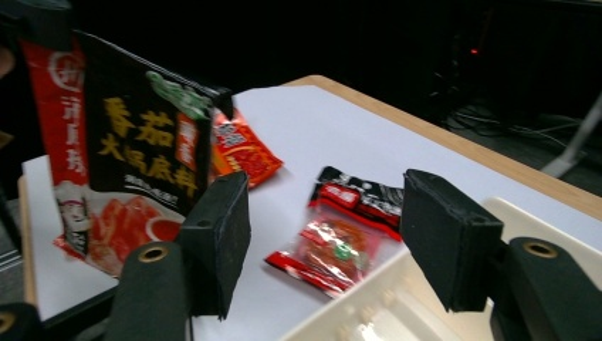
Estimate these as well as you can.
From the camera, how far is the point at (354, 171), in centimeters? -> That's 41.9 cm.
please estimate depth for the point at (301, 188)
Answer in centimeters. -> The camera is 39.4 cm from the point at (301, 188).
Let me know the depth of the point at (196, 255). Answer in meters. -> Its depth is about 0.068 m.
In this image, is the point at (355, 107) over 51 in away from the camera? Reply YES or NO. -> NO
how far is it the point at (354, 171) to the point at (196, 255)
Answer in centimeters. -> approx 36.4 cm
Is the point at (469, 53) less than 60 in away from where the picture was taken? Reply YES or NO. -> NO
